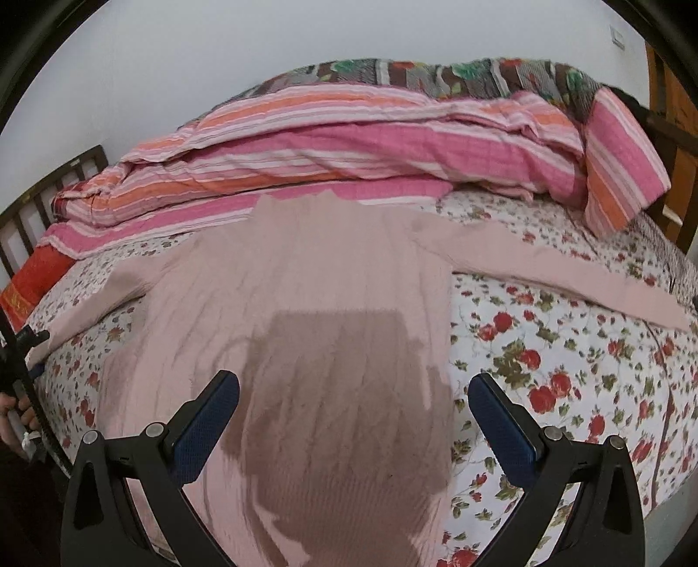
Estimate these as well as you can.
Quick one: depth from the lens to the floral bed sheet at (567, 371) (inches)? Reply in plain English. Roughly 6.2 in.
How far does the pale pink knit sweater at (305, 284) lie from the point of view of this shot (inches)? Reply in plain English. 10.5 in or so.
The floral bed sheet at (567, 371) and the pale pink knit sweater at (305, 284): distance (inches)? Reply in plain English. I get 10.0 in.
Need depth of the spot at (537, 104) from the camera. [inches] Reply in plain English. 13.5 in from the camera.
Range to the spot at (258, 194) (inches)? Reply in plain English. Estimated at 19.0 in.
